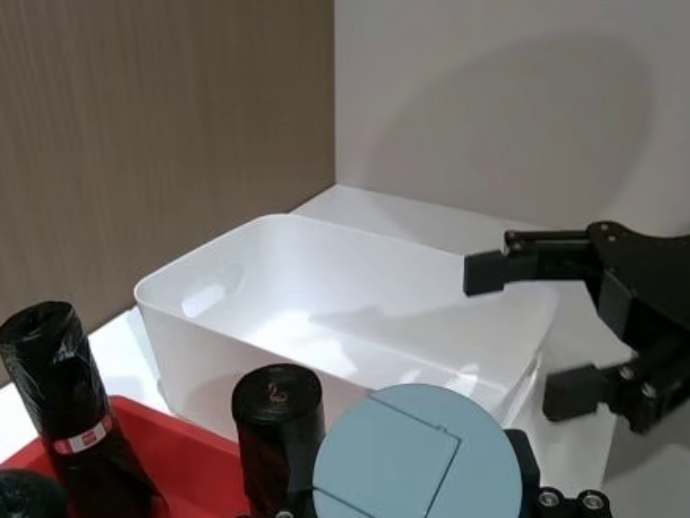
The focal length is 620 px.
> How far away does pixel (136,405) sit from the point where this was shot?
Around 43.5 centimetres.
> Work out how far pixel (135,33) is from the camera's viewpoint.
Close to 60.3 centimetres.
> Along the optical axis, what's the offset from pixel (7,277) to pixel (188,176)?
That's about 16.7 centimetres.
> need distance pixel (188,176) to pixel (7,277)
Approximately 22.8 centimetres.
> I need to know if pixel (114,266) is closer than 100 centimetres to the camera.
Yes
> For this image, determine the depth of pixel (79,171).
It's roughly 58.6 centimetres from the lens.
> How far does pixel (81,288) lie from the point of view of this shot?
Around 61.9 centimetres.
